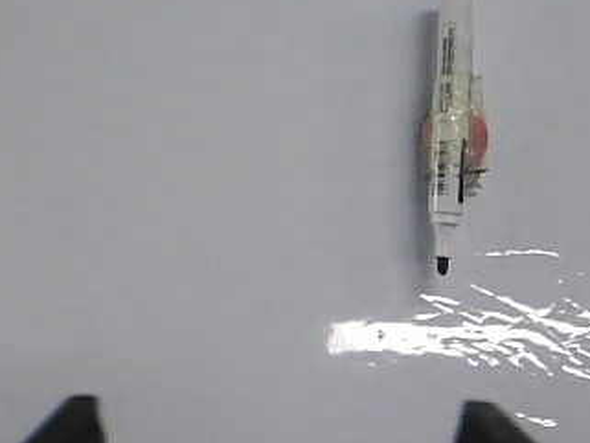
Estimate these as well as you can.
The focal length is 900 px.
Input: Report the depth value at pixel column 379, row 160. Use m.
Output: Around 0.412 m.
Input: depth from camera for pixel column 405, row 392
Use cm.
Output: 39.8 cm or so.
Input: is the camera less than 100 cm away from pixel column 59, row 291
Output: yes
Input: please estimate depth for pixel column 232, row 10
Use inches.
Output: Looks like 16.6 in.
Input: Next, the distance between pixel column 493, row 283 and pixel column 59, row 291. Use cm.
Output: That's roughly 19.2 cm.
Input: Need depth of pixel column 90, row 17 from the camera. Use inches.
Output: Looks like 16.5 in.
